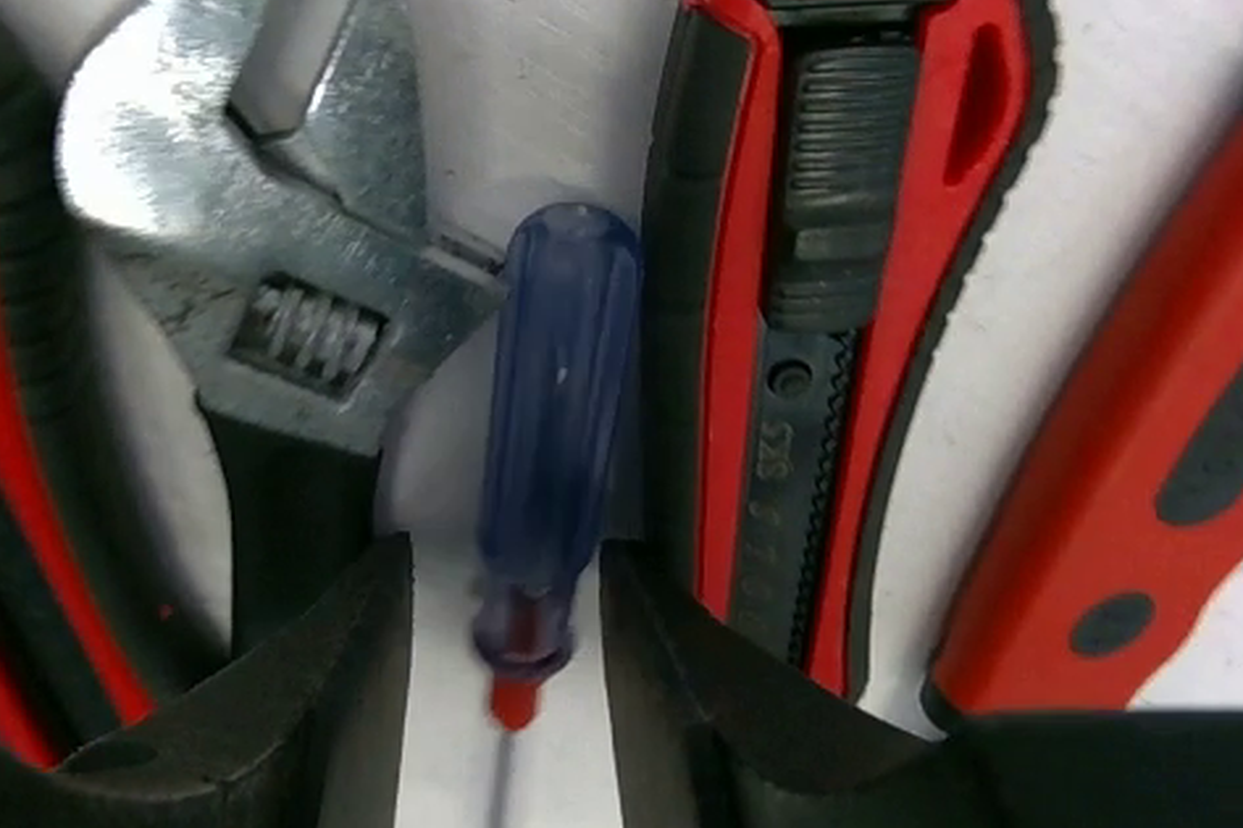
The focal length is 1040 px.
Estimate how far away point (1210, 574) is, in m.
0.149
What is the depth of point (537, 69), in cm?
11.3
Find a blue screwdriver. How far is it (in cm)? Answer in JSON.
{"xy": [571, 261], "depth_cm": 11.8}
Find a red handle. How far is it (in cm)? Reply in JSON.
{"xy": [1191, 414], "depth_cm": 13.1}
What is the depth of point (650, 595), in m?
0.117
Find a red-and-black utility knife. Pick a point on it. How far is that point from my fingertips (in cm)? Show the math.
Where the fingertips would meet: at (503, 564), depth ≈ 14.9 cm
Red-and-black utility knife: at (858, 80), depth ≈ 9.8 cm
Forward = object depth - fingertip depth = 9.8 - 14.9 = -5.1 cm
Right of the fingertips ≈ 3.5 cm
Down from the fingertips ≈ -5.4 cm
Straight-line distance = sqrt(forward^2 + right^2 + down^2) = sqrt((-5.1)^2 + 3.5^2 + (-5.4)^2) = 8.2 cm
